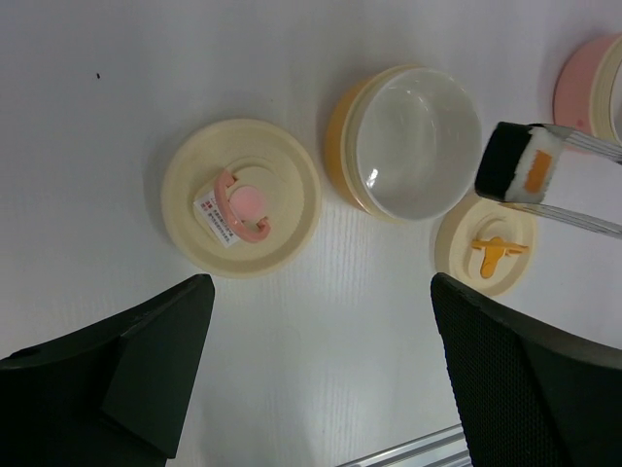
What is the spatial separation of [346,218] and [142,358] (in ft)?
0.793

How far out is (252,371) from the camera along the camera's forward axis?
32.1cm

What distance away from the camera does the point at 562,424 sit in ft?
0.221

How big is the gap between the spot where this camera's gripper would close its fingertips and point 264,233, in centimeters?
13.2

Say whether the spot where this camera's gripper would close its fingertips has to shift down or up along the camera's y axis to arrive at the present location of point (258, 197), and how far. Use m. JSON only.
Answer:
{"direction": "up", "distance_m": 0.046}

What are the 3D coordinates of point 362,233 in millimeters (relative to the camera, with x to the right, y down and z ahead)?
(41, -1, 331)

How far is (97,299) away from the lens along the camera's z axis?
0.857ft

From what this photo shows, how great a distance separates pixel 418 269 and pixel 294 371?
14.8 centimetres

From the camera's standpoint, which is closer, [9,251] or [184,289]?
[184,289]

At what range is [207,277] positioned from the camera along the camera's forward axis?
0.476 feet

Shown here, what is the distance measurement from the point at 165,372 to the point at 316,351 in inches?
9.78

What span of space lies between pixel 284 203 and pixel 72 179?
13.9cm

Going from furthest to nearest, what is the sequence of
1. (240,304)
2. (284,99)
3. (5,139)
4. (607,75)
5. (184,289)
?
(607,75) > (240,304) > (284,99) > (5,139) > (184,289)

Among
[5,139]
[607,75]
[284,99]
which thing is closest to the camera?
[5,139]

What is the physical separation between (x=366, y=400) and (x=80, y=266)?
0.934ft

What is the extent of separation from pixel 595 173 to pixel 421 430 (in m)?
0.353

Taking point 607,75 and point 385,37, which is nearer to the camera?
point 385,37

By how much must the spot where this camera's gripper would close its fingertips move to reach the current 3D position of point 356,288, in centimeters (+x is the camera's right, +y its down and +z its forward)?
(3.5, 3.0, 19.3)

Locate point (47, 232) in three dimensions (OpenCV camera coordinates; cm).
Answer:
(-17.2, -0.1, 24.1)

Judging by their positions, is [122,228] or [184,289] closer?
[184,289]

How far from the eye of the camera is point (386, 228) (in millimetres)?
338

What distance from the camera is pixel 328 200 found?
309mm

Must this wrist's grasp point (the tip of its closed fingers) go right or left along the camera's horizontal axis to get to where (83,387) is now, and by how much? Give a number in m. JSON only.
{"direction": "left", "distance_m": 0.045}

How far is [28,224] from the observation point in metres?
0.236

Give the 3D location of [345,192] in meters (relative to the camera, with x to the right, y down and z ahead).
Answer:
(0.022, -0.032, 0.290)

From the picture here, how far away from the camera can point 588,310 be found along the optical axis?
1.605 ft

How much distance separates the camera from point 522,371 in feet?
0.265
